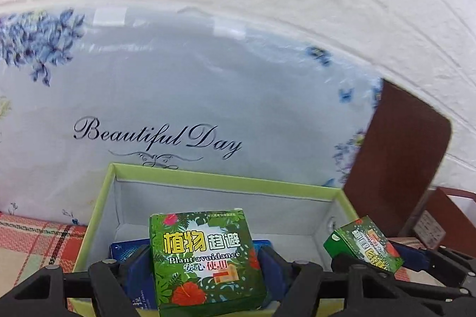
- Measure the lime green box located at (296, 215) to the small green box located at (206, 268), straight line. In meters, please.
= 0.223
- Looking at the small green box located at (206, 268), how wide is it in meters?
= 0.057
